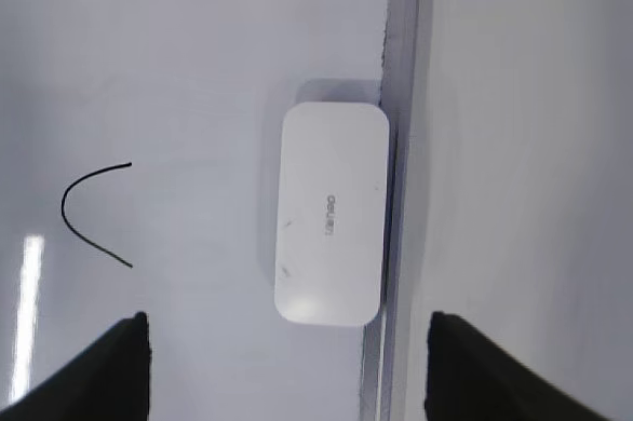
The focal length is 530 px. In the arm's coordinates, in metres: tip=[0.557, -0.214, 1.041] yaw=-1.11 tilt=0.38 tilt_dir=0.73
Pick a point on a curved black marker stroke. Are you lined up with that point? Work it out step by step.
Curved black marker stroke: at (120, 166)
Spot straight below the gripper: (312, 263)
Offset right in the image ≈ -0.127 m
Offset up in the image ≈ 0.060 m
Image right, in the arm's axes = (cos(yaw), sin(yaw)) = (cos(-1.11), sin(-1.11)) = (0.445, -0.896)
Image up, in the arm's axes = (-sin(yaw), cos(yaw)) = (0.896, 0.445)
Move = offset right × image right + offset up × image up = -0.127 × (0.445, -0.896) + 0.060 × (0.896, 0.445) = (-0.003, 0.140) m
New position = tip + move = (0.557, -0.214) + (-0.003, 0.140) = (0.554, -0.074) m
Length of the move = √((-0.003)² + 0.140²) = 0.140 m
Lined up (within 0.02 m)? 0.140 ≥ 0.02, so no
